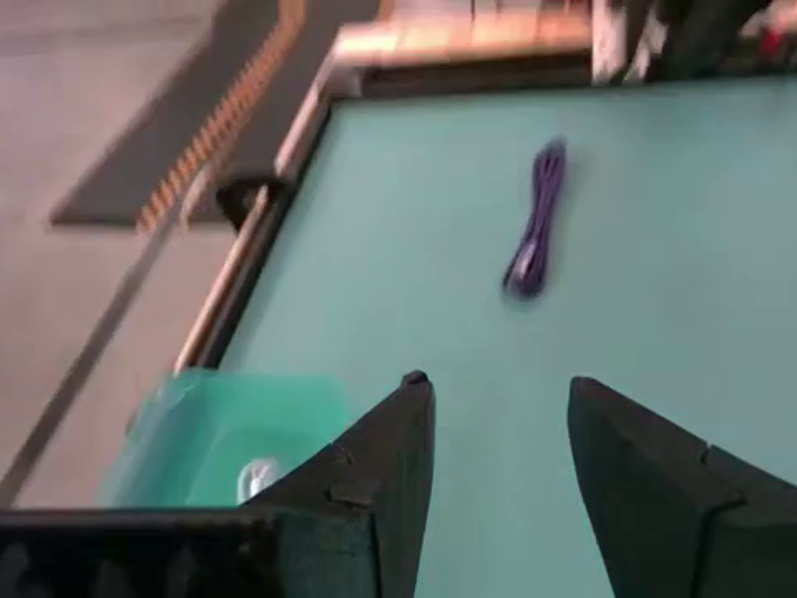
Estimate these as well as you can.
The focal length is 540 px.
In the wrist-mounted camera's picture, how far above or below the tool's aim does the bin at 226,441 appear (inches)? Number only. Count down as positive.
+6.4
4 inches forward along the gripper axis — would that still leave it short of the bin at 226,441? (Y/N)
Y.
Sideways distance, fingertips to the bin at 226,441 (inches)? Number only. Use signs: + is left.
+6.7
